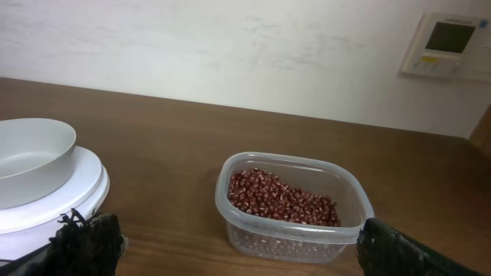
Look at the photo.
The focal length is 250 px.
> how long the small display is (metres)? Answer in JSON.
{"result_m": 0.079}
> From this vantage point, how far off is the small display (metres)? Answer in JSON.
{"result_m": 0.516}
